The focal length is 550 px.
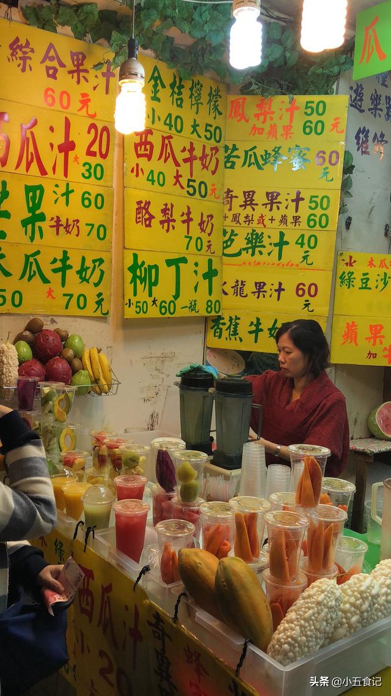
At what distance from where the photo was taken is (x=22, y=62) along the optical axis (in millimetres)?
2828

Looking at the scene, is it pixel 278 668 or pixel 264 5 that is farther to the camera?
pixel 264 5

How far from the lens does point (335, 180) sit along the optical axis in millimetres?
3539

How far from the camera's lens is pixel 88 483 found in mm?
2111

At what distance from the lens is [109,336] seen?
3.34m

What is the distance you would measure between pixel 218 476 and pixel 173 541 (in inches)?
29.9

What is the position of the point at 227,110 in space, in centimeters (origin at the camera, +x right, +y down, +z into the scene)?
(21, -158, 364)

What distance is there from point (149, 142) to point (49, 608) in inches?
106

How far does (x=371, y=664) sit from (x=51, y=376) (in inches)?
79.6

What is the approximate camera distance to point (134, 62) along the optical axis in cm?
244

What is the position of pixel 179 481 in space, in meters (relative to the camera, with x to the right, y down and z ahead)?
(-0.05, 0.42, 1.71)

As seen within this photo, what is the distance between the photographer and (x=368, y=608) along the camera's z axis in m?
1.28

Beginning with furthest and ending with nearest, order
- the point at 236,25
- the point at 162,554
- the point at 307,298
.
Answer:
the point at 307,298 → the point at 236,25 → the point at 162,554

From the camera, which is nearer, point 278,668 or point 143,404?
point 278,668

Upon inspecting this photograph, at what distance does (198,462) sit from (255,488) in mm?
355

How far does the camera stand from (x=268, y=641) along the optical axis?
1.21 m

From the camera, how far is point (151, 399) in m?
3.59

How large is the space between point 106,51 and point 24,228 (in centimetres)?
113

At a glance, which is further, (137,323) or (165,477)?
(137,323)

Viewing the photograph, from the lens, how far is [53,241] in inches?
119

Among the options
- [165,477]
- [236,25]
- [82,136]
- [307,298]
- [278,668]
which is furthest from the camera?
[307,298]

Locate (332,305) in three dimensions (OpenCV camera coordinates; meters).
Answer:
(0.98, -0.30, 3.89)

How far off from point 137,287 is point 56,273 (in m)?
0.51
